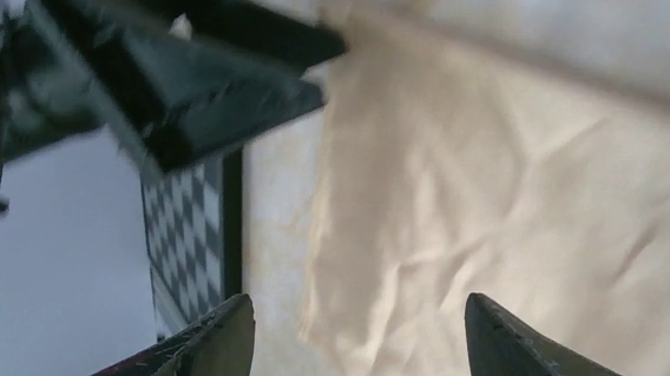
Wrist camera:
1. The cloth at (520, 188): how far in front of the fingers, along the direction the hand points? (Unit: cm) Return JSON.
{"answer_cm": 7.1}
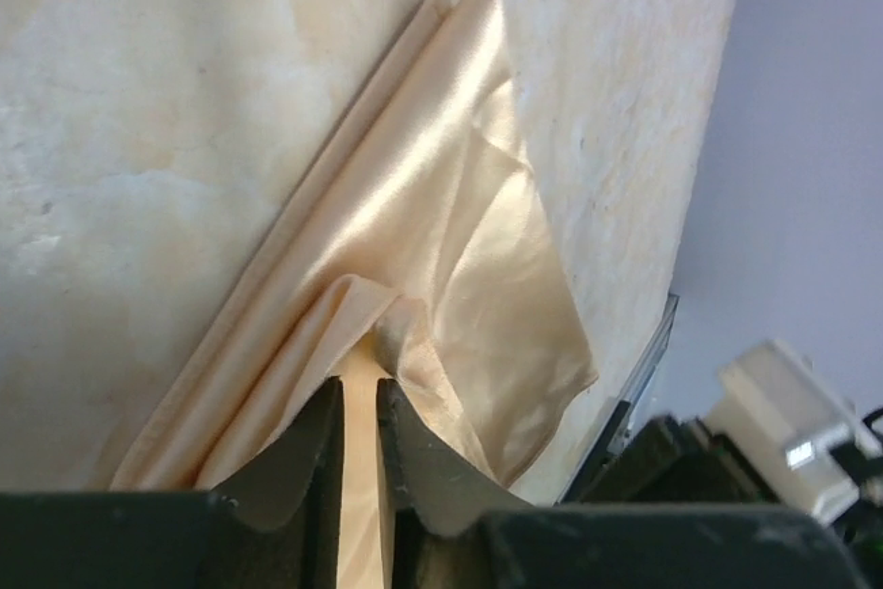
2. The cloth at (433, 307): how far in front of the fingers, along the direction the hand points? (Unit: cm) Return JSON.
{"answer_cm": 5.1}
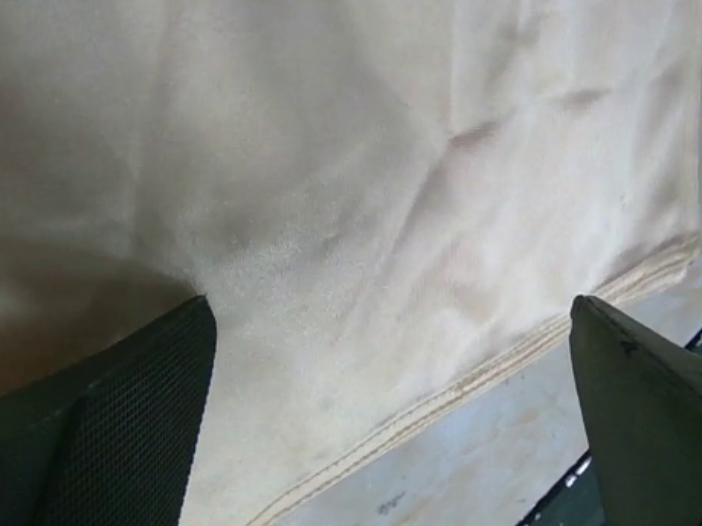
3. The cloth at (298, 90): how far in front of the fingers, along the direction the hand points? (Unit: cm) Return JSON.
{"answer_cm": 3.8}
